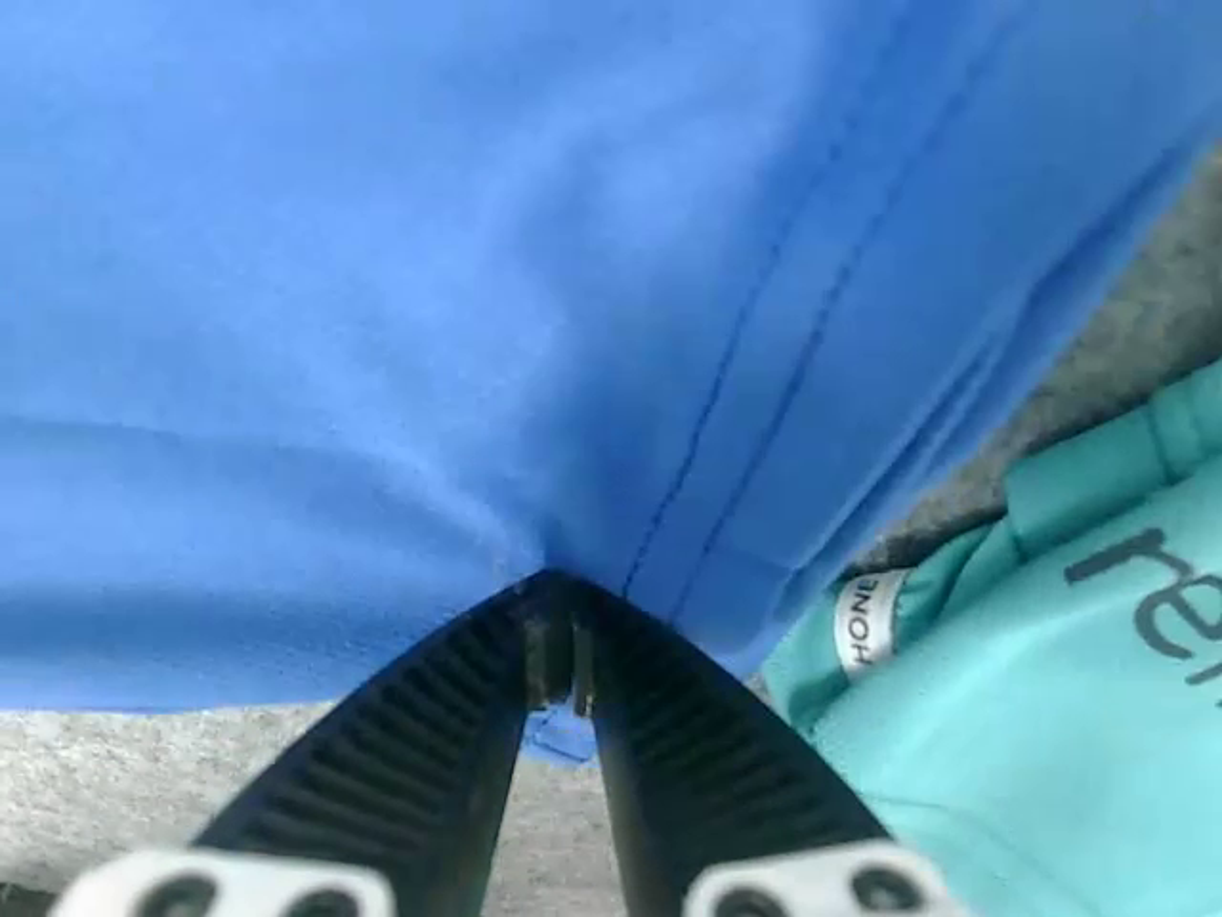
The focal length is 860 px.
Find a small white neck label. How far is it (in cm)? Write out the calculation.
Pixel: (869, 621)
Edge pixels: (853, 672), (875, 574)
Apparent span = sqrt((875 - 853)^2 + (672 - 574)^2) = 100 px
Actual span ≈ 1.5 cm
Depth = focal length * actual span / apparent span = 860 * 1.5 / 100 = 12.9 cm
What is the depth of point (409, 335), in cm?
12.2
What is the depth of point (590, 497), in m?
0.135
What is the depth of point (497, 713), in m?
0.106
